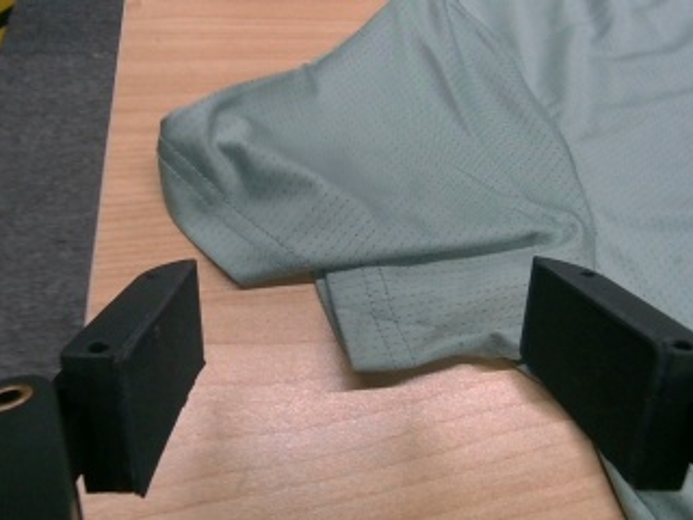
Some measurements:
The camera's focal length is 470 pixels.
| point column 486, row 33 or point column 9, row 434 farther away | point column 486, row 33 |
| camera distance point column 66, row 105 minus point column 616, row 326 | 867 millimeters |
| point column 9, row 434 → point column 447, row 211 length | 148 millimeters |
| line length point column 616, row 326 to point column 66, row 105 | 1127 millimeters |
